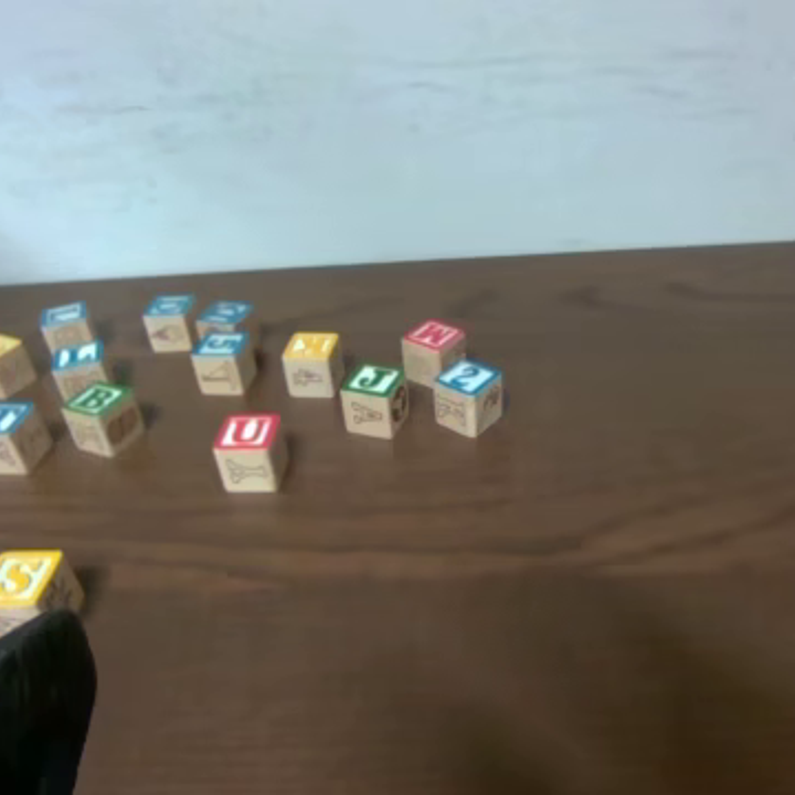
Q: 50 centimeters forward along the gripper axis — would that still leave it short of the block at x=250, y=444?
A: no
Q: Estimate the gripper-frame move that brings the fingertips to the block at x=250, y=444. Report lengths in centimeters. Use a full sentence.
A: The gripper should go 9.7 centimeters to the left, 10.9 centimeters down and 25.8 centimeters forward.
